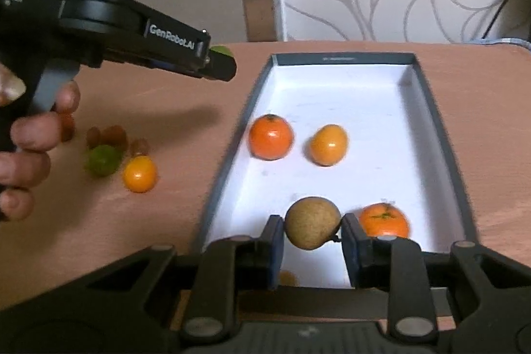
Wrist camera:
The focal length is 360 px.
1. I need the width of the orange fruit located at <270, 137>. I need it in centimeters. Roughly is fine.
4 centimeters
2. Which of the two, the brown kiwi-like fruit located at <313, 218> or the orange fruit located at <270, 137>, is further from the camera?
the orange fruit
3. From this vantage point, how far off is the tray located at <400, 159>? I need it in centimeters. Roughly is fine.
32 centimeters
